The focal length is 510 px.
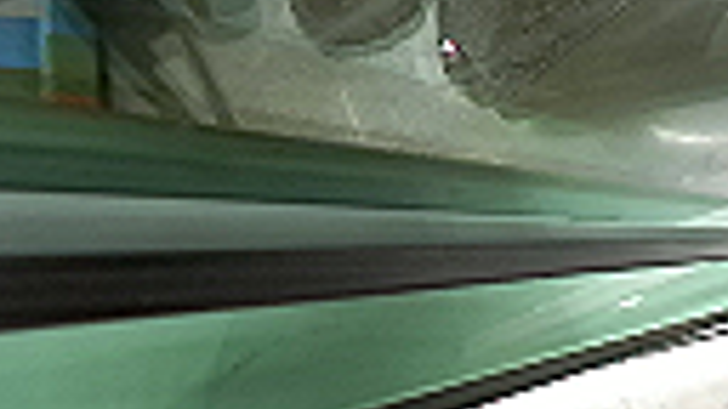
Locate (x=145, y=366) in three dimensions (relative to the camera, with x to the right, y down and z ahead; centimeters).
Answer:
(-4.4, 3.3, 10.9)

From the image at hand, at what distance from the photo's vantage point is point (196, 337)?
0.369 feet

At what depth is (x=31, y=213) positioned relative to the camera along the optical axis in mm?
98

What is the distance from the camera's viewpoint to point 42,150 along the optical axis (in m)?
0.103

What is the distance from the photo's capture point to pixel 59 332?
98mm

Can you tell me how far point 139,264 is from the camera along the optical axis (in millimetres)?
101

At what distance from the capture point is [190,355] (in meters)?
0.113

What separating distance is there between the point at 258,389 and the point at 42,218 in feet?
0.195

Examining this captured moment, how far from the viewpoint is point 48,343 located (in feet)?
0.329

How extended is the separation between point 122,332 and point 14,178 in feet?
0.112

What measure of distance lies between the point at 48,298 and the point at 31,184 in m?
0.022

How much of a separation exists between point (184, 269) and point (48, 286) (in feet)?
0.073

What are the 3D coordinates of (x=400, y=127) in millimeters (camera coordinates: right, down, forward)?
(12, -24, 163)

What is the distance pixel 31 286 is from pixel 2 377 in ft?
0.069

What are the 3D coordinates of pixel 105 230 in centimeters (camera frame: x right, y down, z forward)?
(-4.9, 0.5, 10.3)

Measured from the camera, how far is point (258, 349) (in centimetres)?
12.3

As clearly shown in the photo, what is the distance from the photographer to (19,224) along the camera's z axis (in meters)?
0.096
